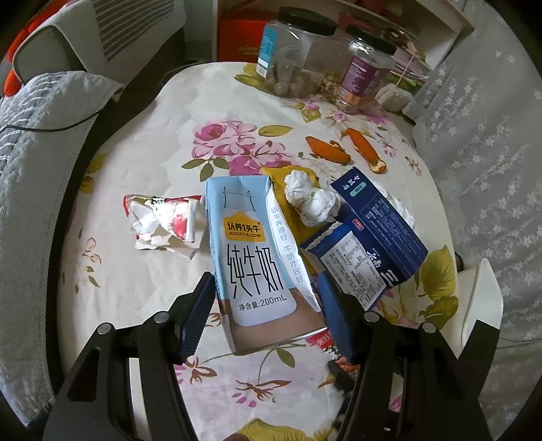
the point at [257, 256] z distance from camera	12cm
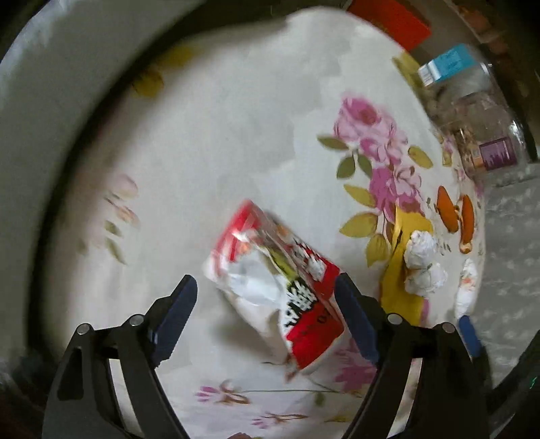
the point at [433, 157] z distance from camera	19cm
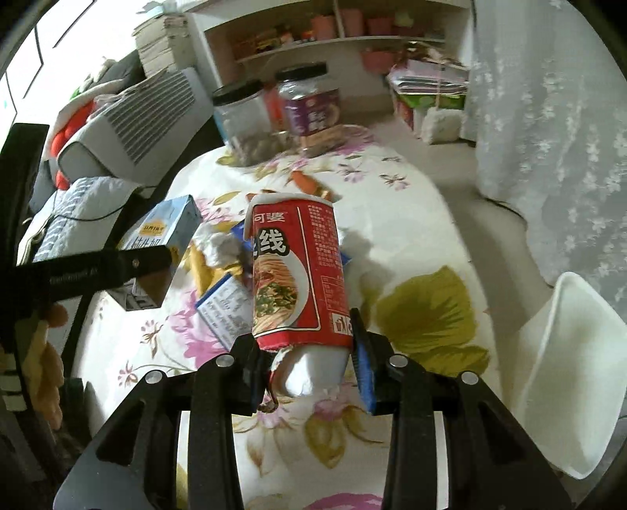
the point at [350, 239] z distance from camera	28cm
